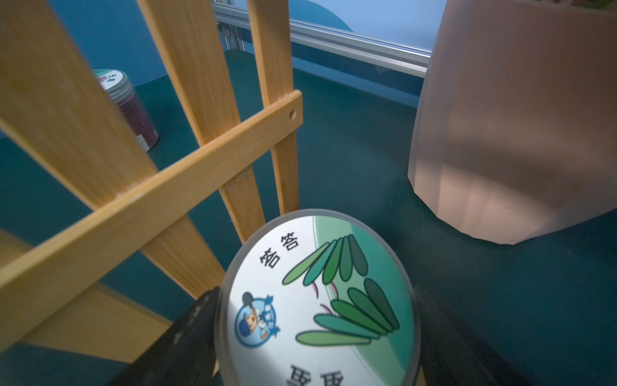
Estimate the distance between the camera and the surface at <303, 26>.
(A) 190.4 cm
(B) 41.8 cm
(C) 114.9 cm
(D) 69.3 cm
(B)
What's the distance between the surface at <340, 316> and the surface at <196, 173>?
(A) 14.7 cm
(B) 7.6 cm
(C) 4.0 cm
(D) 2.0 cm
(B)
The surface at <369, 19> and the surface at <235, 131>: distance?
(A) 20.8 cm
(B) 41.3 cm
(B)
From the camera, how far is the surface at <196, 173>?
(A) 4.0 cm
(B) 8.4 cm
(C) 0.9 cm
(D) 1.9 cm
(B)
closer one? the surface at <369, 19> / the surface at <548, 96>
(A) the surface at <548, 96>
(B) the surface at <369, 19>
(A)
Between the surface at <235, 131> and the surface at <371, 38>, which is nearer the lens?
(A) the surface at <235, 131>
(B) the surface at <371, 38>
(A)
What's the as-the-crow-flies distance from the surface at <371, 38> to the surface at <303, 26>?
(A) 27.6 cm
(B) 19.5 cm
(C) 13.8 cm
(C)
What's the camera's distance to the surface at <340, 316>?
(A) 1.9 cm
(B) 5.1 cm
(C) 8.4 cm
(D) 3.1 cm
(C)
